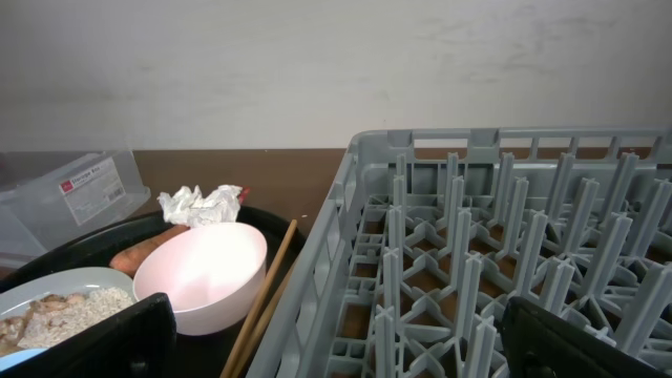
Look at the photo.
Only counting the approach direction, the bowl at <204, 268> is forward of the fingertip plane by 21.7 cm.
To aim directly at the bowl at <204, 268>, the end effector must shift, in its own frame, down.
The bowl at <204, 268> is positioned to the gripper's left.
